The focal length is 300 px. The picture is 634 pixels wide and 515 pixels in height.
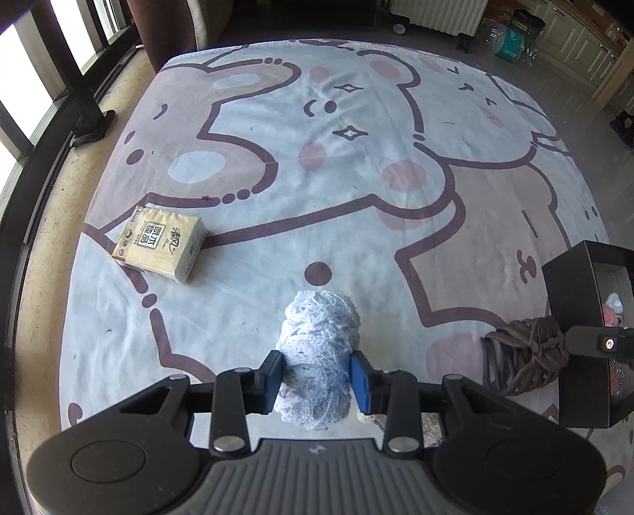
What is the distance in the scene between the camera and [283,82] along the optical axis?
0.321 meters

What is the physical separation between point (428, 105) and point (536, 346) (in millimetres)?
325

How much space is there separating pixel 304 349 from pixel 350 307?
0.037 meters

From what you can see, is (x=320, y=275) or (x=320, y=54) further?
(x=320, y=54)

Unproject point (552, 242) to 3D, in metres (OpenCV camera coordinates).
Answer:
(0.283, -0.056, 0.267)

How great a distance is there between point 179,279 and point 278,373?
133mm

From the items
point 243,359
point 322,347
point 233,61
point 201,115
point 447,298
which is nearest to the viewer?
point 322,347

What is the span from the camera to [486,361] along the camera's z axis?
8.66 inches

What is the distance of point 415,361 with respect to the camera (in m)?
0.218

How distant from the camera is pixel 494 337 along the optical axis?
0.719 ft

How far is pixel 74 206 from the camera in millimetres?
319

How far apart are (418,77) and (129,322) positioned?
1.624ft

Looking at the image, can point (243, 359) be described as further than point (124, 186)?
No

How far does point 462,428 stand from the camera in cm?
6.2

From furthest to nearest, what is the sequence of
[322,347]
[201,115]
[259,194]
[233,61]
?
[233,61] > [201,115] > [259,194] > [322,347]

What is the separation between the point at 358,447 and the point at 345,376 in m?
0.084

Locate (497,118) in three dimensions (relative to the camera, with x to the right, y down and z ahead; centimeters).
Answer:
(28.1, -26.4, 33.7)

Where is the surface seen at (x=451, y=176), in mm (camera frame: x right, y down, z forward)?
(146, -122, 280)

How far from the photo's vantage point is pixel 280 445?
0.060 metres

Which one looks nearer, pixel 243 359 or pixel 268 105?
pixel 243 359

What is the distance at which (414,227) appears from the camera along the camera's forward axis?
25.4 centimetres

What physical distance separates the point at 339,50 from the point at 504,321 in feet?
1.456

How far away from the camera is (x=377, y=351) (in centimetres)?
21.9
